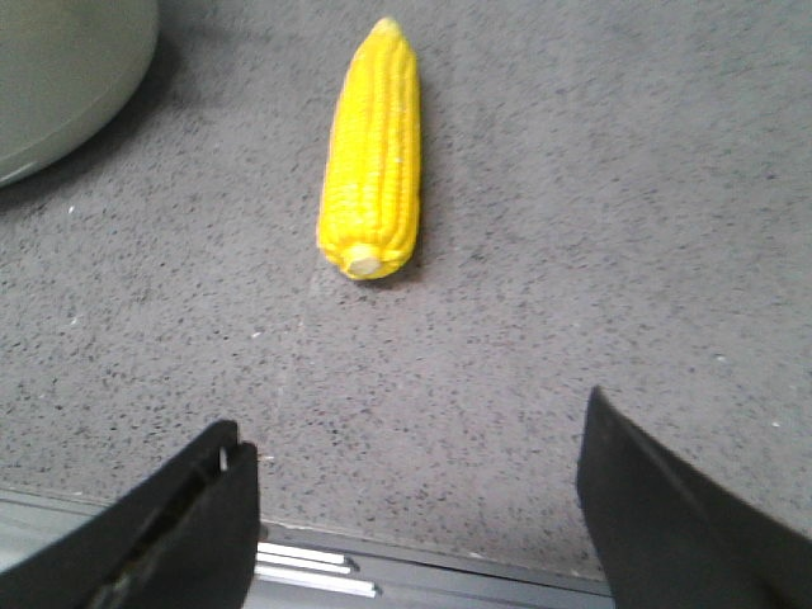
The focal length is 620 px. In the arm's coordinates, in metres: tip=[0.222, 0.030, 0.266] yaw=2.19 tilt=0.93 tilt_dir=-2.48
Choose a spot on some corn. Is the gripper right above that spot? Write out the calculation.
Corn: at (371, 206)
Going straight down, the gripper lands at: (442, 585)
Error right in the picture ≈ -0.026 m
Error up in the picture ≈ 0.152 m
Picture right, in the arm's axes = (cos(yaw), sin(yaw)) = (cos(2.19), sin(2.19)) = (-0.580, 0.814)
Picture up, in the arm's axes = (-sin(yaw), cos(yaw)) = (-0.814, -0.580)
Move = error right * picture right + error up * picture up = -0.026 * (-0.580, 0.814) + 0.152 * (-0.814, -0.580) = (-0.109, -0.109) m
Goal = tip + move = (0.222, 0.030) + (-0.109, -0.109) = (0.113, -0.079) m
Distance to move = sqrt((-0.109)^2 + (-0.109)^2) = 0.154 m
Lined up (within 0.02 m)? 0.154 >= 0.02, so no
